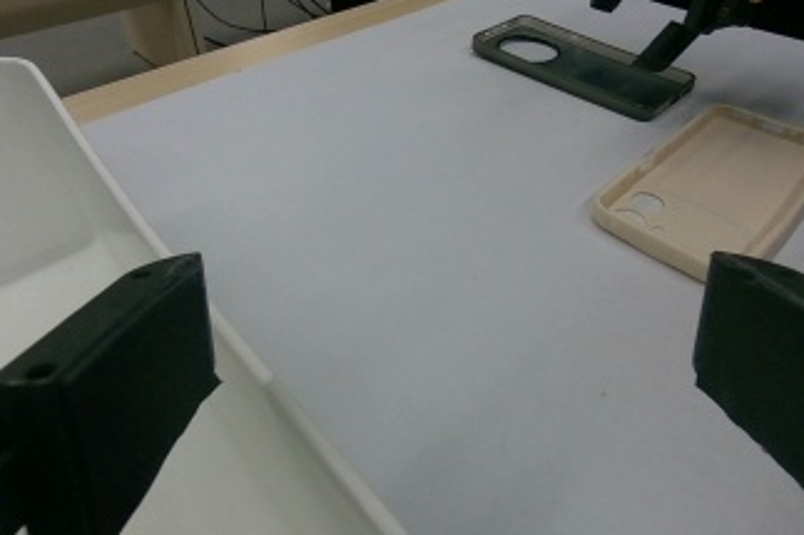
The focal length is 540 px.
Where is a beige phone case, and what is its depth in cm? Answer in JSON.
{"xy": [720, 190], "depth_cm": 31.4}
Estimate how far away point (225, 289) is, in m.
0.25
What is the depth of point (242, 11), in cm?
214.3
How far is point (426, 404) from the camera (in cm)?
21.0
